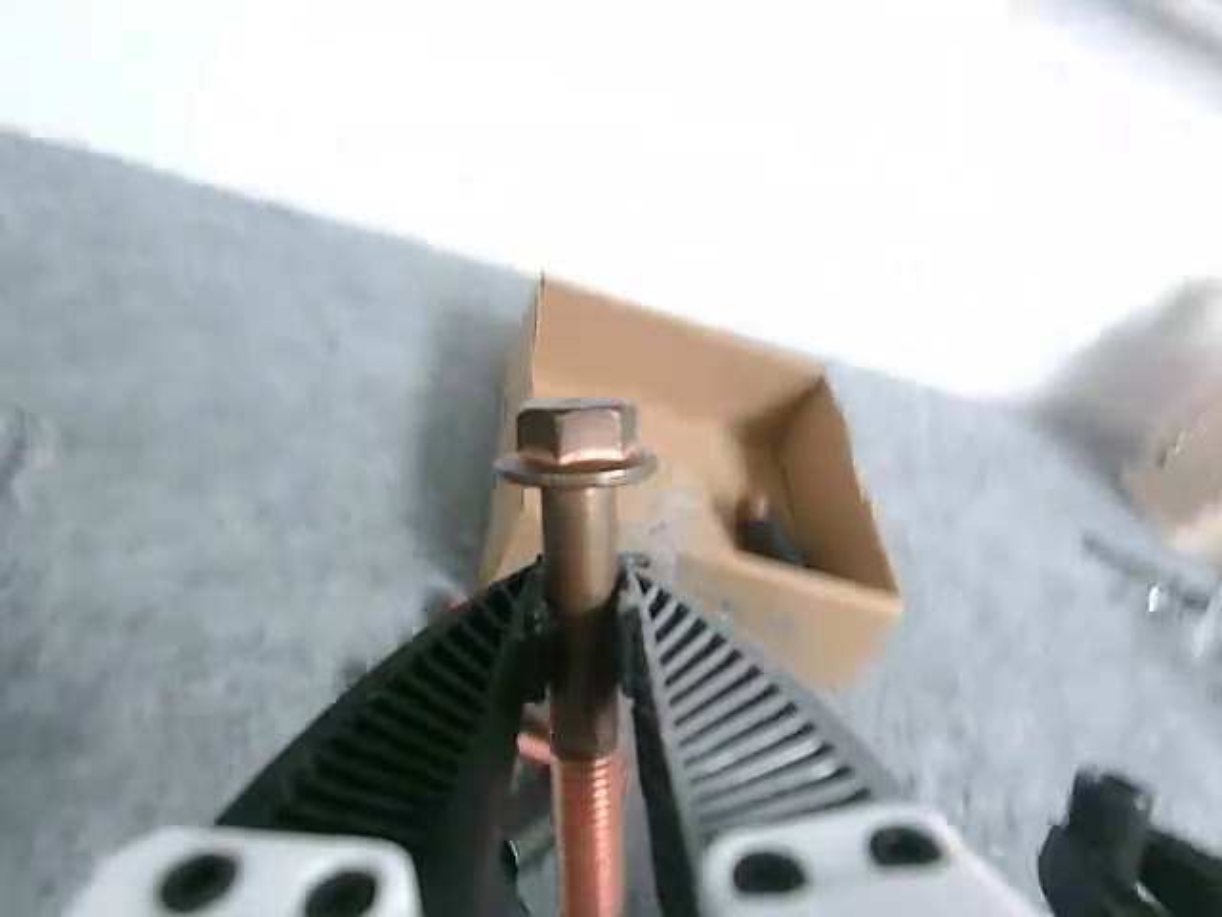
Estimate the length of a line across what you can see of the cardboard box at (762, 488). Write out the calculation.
Real size ~ 18.7 cm
Endpoints: (525, 320), (893, 581)
Size in pixels = sqrt((893 - 525)**2 + (581 - 320)**2) = 451 px
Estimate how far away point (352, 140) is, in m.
0.430
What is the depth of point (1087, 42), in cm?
43.7
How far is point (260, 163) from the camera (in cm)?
43.3
